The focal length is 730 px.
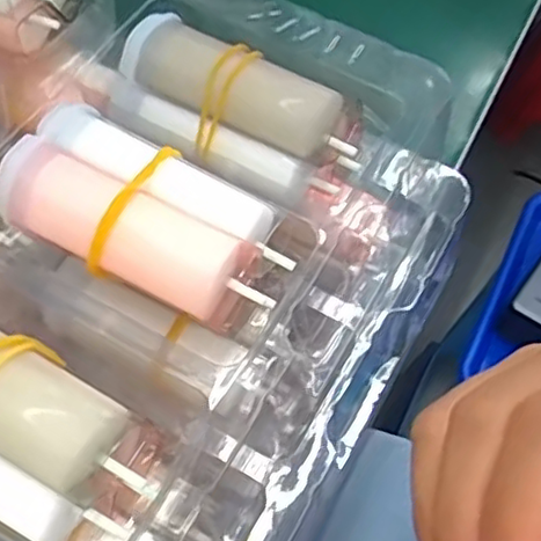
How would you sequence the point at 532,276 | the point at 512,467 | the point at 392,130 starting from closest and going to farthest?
the point at 512,467 → the point at 392,130 → the point at 532,276

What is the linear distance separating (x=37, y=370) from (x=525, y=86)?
3.909ft

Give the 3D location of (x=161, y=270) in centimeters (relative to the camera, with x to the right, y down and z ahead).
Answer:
(-2.6, 0.0, 17.2)

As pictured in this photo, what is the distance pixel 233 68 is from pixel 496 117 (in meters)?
1.128

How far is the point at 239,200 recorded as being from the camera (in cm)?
18.2

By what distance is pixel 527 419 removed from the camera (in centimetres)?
15.9

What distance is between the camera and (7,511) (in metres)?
0.144

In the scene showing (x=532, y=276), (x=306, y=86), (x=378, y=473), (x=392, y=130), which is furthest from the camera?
(x=532, y=276)

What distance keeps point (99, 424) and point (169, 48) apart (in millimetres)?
107

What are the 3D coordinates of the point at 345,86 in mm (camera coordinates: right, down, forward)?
(22, -53, 214)

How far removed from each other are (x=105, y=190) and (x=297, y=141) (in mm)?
53

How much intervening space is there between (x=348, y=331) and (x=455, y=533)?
0.214 ft

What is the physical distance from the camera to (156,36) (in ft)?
0.664

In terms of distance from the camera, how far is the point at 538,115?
123.1cm

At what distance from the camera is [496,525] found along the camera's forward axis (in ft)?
0.510

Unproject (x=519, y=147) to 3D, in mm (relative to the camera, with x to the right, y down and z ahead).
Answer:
(433, -213, 1274)

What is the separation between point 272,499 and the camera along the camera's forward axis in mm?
185

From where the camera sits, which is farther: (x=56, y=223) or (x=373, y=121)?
(x=373, y=121)

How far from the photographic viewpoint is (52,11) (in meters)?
0.233

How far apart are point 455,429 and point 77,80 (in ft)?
0.526

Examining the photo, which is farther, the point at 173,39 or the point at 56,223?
the point at 173,39

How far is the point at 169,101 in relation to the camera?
20.4cm

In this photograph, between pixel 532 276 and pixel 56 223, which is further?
pixel 532 276
